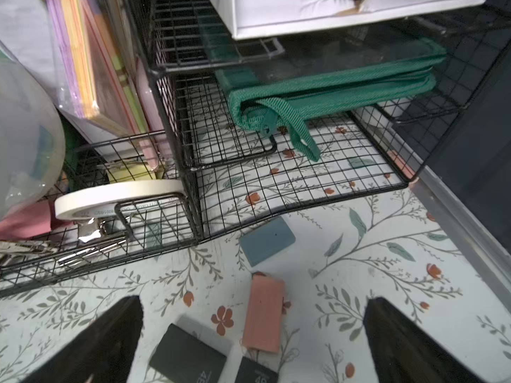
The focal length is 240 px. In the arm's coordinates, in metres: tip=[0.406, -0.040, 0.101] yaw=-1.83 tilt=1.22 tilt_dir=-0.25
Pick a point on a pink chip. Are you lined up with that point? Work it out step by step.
Pink chip: at (264, 318)
Spot straight below the gripper: (257, 349)
Offset right in the image ≈ 0.005 m
Offset up in the image ≈ 0.017 m
Image right, in the arm's axes = (cos(yaw), sin(yaw)) = (cos(-1.83), sin(-1.83)) = (-0.256, -0.967)
Image up, in the arm's axes = (-sin(yaw), cos(yaw)) = (0.967, -0.256)
Move = offset right * image right + offset up * image up = 0.005 * (-0.256, -0.967) + 0.017 * (0.967, -0.256) = (0.015, -0.009) m
Target = tip + move = (0.406, -0.040) + (0.015, -0.009) = (0.421, -0.049) m
Length of the move = sqrt(0.015^2 + (-0.009)^2) = 0.017 m
Lined up (within 0.02 m)? 0.017 < 0.02, so yes
